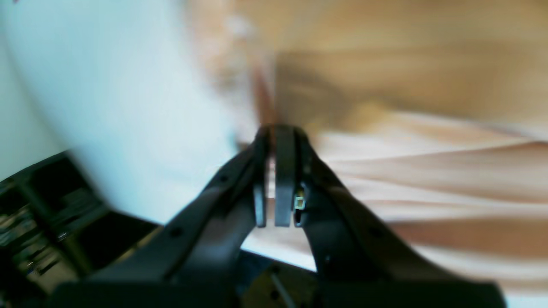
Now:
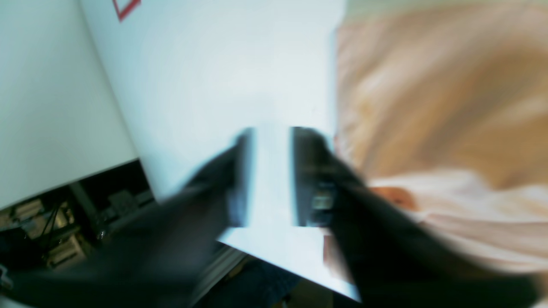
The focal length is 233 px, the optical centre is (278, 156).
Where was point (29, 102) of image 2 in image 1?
out of view
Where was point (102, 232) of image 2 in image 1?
[64, 234]
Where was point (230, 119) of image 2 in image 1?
[134, 84]
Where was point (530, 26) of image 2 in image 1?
out of view
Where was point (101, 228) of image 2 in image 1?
[62, 229]
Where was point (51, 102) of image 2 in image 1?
out of view
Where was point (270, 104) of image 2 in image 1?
[162, 56]
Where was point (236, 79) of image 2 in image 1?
[124, 31]
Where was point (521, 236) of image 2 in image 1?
[430, 170]
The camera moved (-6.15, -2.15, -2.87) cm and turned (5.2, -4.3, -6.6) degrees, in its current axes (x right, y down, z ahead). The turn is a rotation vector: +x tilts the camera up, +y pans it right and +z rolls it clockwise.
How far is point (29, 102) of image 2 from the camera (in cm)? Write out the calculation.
Same point in image 1: out of view, so can't triangulate
Depth by eye: about 41.4 cm
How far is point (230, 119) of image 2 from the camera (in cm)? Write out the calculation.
Same point in image 1: (134, 84)
Lens distortion: small
Corrected for the turn = (134, 84) rotated by (-5.2, 4.3, 6.6) degrees = (168, 95)
Disparity in x = 168 - 230 = -62 px
Pixels from centre = 168 - 278 = -110 px
Depth = (focal length * move right - pixels from centre * move ahead) / disparity = (233 * (-6.15) - (-110) * (-2.87)) / (-62) = (-1432.95 - 315.7) / (-62) = -1748.65 / (-62) = 28.2 cm
